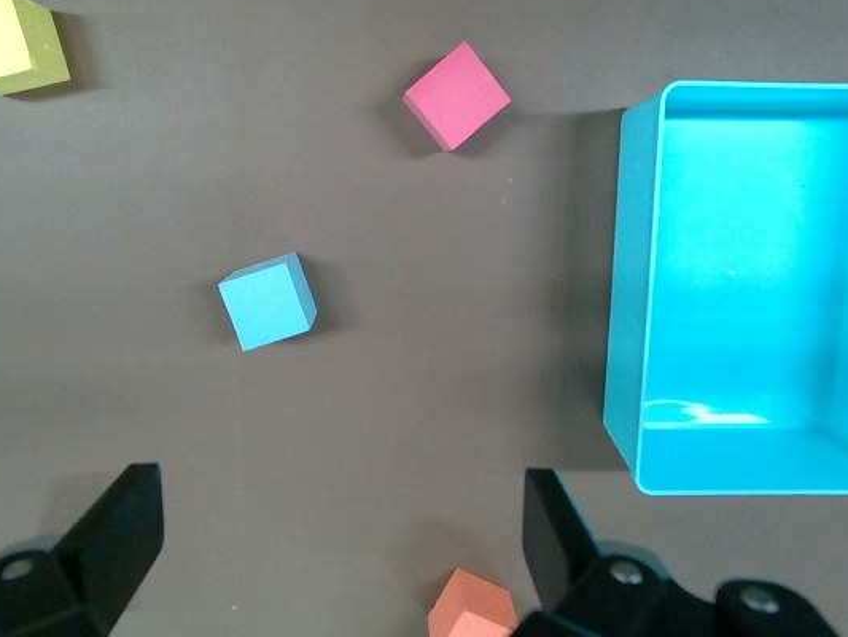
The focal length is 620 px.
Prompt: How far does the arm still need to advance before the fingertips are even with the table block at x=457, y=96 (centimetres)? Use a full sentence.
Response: In the gripper's forward direction, the gap from the tips to the table block at x=457, y=96 measures 33.3 cm.

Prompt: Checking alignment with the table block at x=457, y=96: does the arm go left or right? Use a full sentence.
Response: To line up with the table block at x=457, y=96, the gripper must shift right.

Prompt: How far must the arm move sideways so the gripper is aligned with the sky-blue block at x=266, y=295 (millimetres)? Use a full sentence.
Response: The off-center distance of the sky-blue block at x=266, y=295 from the gripper centerline is 84 mm left.

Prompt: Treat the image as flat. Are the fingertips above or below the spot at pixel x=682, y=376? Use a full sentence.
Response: The fingertips appear below the spot at pixel x=682, y=376 in the image.

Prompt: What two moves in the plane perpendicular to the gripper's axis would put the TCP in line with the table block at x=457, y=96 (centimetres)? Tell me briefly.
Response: It's 6.7 cm right and 14.7 cm up.

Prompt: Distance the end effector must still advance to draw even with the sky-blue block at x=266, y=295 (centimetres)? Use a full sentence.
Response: In the gripper's forward direction, the gap from the tips to the sky-blue block at x=266, y=295 measures 33.3 cm.

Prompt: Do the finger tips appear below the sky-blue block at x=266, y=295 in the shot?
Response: Yes.

